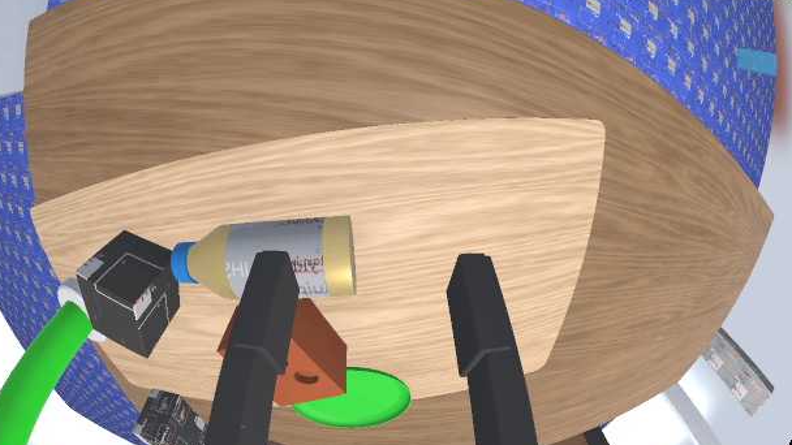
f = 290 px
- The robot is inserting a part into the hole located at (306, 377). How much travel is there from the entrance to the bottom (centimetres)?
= 0.7
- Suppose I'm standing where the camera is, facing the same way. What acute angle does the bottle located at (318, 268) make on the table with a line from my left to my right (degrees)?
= 2
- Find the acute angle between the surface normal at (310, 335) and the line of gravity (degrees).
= 90
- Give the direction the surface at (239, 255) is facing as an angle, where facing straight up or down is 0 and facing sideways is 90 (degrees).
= 39
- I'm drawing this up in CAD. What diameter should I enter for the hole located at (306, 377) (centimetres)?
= 1.9
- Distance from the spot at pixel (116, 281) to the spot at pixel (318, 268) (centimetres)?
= 15.4
